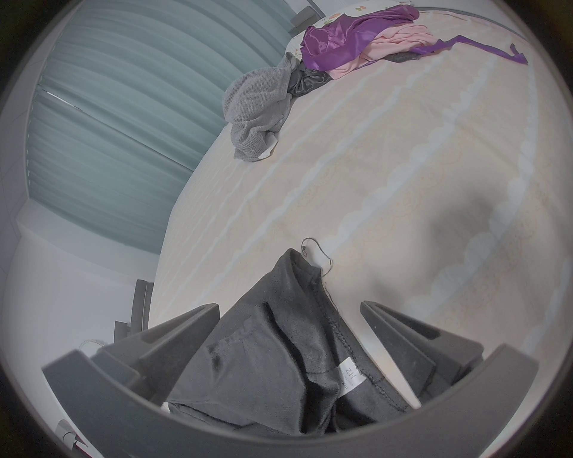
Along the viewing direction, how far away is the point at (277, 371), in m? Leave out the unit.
0.10
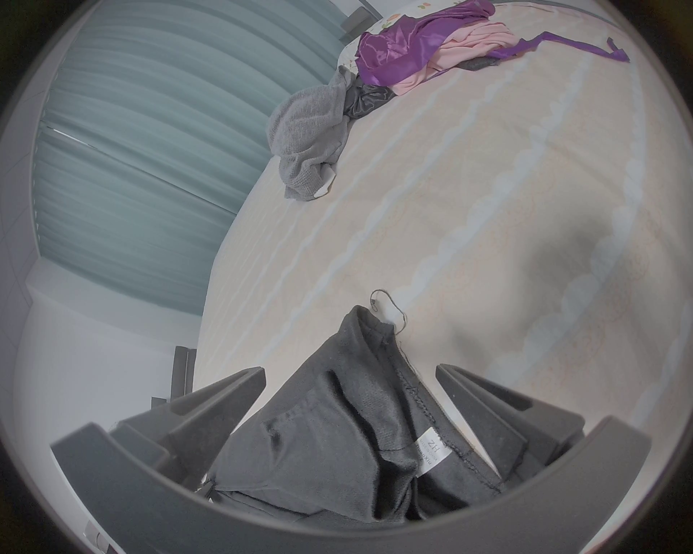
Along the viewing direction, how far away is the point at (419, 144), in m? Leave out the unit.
0.16
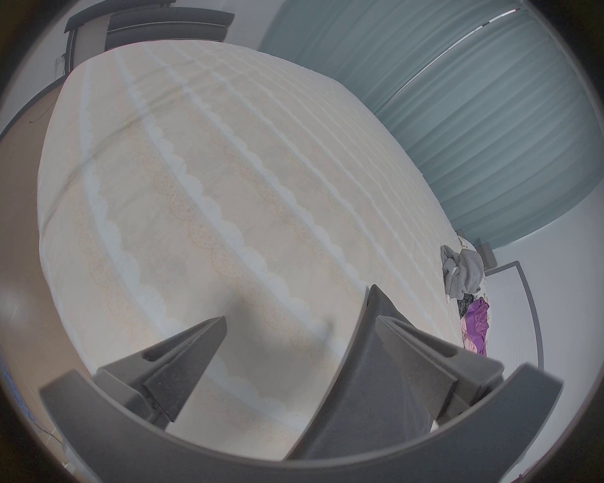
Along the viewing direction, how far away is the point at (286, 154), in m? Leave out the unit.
0.20
